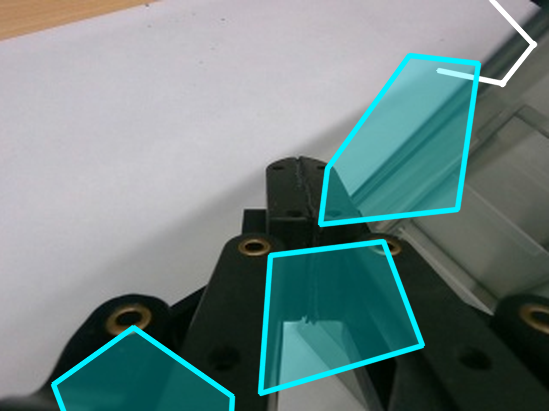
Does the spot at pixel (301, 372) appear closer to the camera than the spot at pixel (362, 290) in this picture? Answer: nope
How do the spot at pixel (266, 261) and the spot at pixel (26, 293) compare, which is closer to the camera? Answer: spot at pixel (266, 261)
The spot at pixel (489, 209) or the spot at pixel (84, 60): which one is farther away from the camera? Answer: spot at pixel (84, 60)
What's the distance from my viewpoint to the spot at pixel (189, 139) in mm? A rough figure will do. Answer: 212
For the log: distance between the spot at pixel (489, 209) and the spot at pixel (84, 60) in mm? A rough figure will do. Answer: 245
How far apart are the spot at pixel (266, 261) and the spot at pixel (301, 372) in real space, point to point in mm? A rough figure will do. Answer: 101
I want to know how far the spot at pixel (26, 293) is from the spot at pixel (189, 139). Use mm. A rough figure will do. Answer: 110
